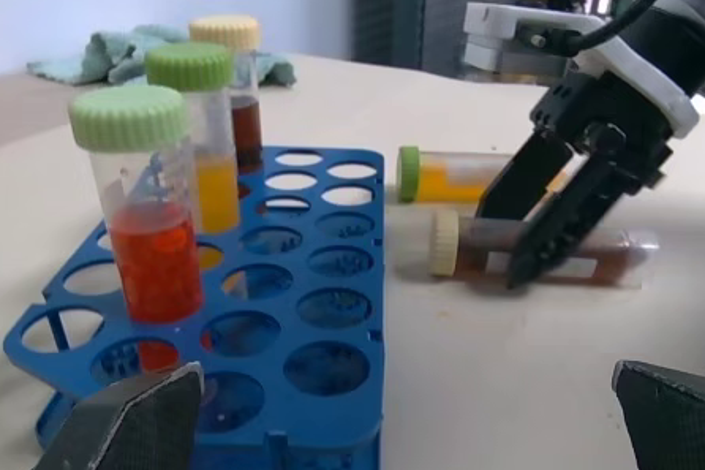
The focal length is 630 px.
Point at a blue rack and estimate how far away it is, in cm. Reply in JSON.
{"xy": [285, 334], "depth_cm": 21.3}
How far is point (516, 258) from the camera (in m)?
0.306
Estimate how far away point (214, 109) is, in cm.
25.0
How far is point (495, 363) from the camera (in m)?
0.271
